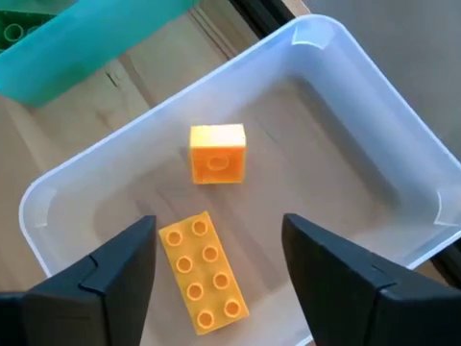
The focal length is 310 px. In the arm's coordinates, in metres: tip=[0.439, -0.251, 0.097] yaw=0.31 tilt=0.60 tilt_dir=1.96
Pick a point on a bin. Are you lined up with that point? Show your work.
Bin: at (341, 66)
Where the gripper would land if lowered straight down: (218, 235)
Error right in the picture ≈ 0.079 m
Error up in the picture ≈ 0.104 m
Picture right, in the arm's axes = (cos(yaw), sin(yaw)) = (cos(0.31), sin(0.31)) = (0.952, 0.305)
Picture up, in the arm's axes = (-sin(yaw), cos(yaw)) = (-0.305, 0.952)
Move = error right × picture right + error up × picture up = 0.079 × (0.952, 0.305) + 0.104 × (-0.305, 0.952) = (0.043, 0.123) m
Target = tip + move = (0.439, -0.251) + (0.043, 0.123) = (0.482, -0.128) m
Length of the move = √(0.043² + 0.123²) = 0.130 m
Lined up (within 0.02 m)? 0.130 ≥ 0.02, so no
